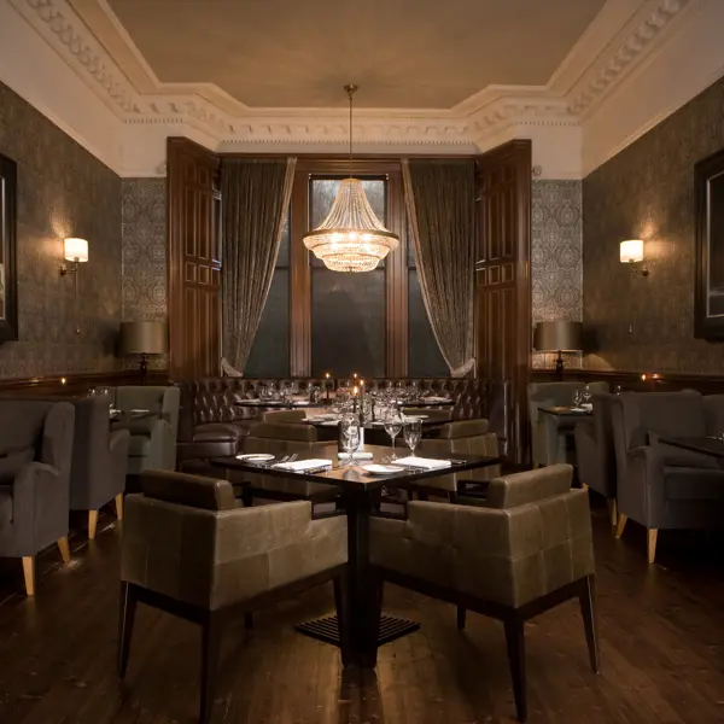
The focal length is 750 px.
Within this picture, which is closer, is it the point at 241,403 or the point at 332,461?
the point at 332,461

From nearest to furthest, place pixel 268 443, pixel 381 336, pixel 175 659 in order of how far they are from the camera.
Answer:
pixel 175 659 < pixel 268 443 < pixel 381 336

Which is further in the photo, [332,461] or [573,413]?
[573,413]

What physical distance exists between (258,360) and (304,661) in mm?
6588

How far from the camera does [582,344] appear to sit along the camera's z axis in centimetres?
834

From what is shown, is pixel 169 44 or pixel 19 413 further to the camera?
pixel 169 44

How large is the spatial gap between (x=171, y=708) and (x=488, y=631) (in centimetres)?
145

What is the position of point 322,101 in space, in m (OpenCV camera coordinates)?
(-0.45, -2.98, 8.55)

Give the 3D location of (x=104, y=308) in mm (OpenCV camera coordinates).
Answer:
(-2733, -570, 7914)

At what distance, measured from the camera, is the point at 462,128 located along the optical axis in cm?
905

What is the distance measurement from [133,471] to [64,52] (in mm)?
3752

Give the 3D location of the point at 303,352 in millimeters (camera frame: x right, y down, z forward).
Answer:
(-724, -112, 9234)

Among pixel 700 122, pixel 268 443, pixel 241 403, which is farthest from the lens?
pixel 241 403

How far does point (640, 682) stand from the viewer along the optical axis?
2.86 meters

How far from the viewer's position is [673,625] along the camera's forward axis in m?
3.49

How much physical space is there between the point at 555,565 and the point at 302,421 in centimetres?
298

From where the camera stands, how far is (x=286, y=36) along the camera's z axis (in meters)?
6.91

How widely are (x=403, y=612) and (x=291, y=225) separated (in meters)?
6.41

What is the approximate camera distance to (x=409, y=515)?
2.88 meters

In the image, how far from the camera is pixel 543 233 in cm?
864

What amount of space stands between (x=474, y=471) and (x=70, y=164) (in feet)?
15.4

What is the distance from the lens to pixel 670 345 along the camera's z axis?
6383 millimetres

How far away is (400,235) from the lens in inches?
364
